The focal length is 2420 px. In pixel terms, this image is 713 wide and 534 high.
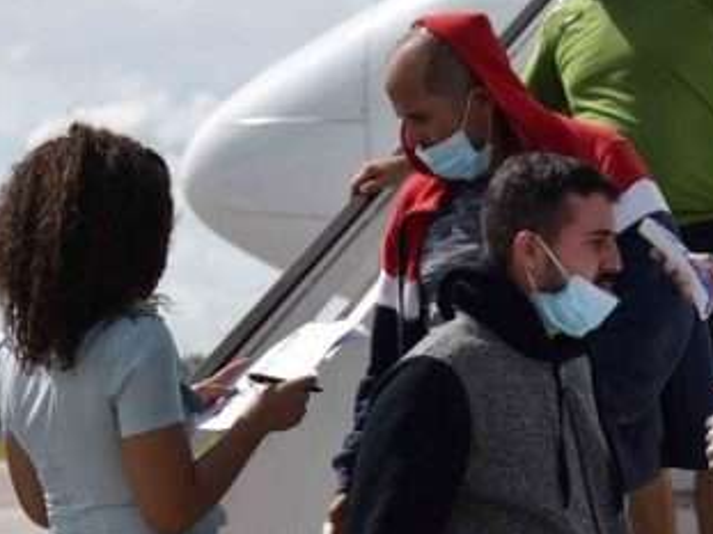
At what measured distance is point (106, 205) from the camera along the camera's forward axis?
3560 millimetres

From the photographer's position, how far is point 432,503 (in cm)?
320

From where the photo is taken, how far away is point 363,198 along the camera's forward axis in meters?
5.14

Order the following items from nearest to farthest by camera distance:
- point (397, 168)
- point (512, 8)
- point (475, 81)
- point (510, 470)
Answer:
point (510, 470) < point (475, 81) < point (397, 168) < point (512, 8)

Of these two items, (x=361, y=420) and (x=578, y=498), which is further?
(x=361, y=420)

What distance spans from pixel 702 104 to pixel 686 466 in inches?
30.3

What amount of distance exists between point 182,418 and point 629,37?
174 centimetres

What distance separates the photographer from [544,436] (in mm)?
3296

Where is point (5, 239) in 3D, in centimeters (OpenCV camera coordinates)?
(-52, -4, 361)

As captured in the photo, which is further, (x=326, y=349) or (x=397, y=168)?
(x=397, y=168)

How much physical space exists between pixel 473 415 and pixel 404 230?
0.89 meters

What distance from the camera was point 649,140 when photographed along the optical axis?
196 inches

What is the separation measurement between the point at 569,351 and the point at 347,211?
2.39 metres

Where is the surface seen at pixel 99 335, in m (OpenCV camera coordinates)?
(-0.38, 0.10, 3.62)

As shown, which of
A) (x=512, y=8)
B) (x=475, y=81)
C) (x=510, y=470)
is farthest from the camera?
(x=512, y=8)

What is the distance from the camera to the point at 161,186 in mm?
3611

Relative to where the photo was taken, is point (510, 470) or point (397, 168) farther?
point (397, 168)

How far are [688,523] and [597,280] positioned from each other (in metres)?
2.04

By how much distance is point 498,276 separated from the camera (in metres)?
3.36

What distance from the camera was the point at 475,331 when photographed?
332 cm

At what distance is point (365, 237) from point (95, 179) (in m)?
2.28

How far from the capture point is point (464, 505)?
329 centimetres

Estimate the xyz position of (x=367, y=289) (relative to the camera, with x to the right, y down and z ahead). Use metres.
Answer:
(0.03, 0.05, 5.79)
